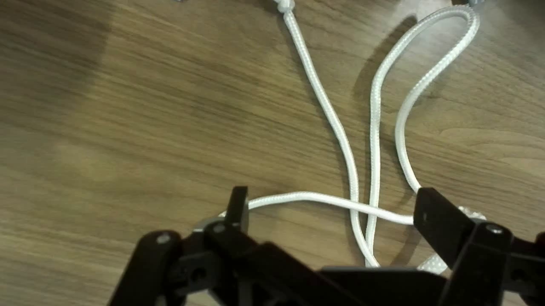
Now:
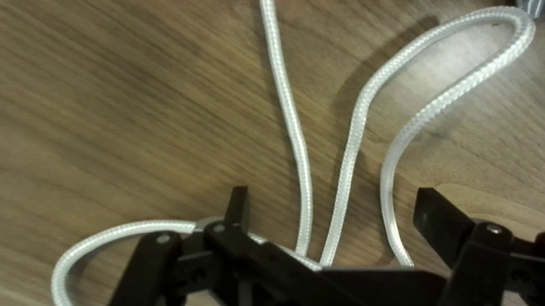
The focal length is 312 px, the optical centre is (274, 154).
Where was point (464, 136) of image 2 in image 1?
[452, 92]
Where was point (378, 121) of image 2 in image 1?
[388, 97]
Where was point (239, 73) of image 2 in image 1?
[287, 89]
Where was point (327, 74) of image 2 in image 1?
[346, 75]
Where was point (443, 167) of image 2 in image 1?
[442, 118]
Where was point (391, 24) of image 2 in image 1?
[383, 29]
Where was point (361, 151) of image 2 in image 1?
[381, 122]
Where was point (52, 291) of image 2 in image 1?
hidden
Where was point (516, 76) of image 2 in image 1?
[479, 41]
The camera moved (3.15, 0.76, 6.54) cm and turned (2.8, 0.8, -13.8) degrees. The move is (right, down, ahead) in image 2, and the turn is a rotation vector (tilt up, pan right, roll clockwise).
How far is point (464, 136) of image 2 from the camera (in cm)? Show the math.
Match in image 1: (452, 92)
Lens distortion: small
Corrected for the turn = (452, 92) rotated by (-2.8, -0.8, 13.8) degrees = (453, 151)
Shift in y = 151 - 136 = 15 px
Pixels from centre = 151 - 154 = -3 px
Depth = (focal length · move down - pixels from centre · move ahead) / shift = (312 · 0.76 - (-3) · 6.54) / 15 = (237.12 - (-19.62)) / 15 = 256.74 / 15 = 17.1 cm
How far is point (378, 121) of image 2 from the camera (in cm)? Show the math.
Match in image 1: (388, 97)
Lens distortion: small
Corrected for the turn = (388, 97) rotated by (-2.8, -0.8, 13.8) degrees = (391, 141)
Shift in y = 141 - 121 = 20 px
Pixels from centre = 141 - 154 = -13 px
Depth = (focal length · move down - pixels from centre · move ahead) / shift = (312 · 0.76 - (-13) · 6.54) / 20 = (237.12 - (-85.02)) / 20 = 322.14 / 20 = 16.1 cm
